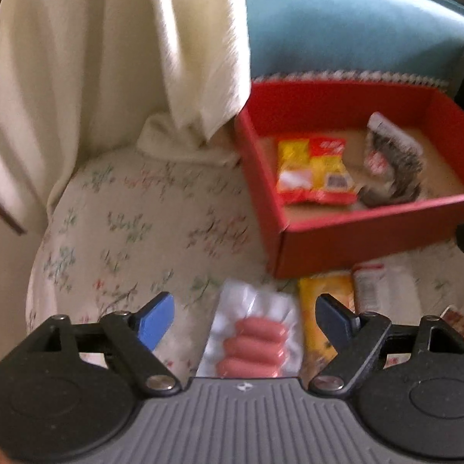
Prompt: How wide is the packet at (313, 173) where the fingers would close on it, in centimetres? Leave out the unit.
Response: 6.5

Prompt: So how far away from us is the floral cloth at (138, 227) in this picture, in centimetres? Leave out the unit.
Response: 25.3

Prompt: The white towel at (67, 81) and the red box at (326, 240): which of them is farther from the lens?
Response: white towel

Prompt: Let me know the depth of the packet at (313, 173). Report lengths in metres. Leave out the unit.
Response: 0.254

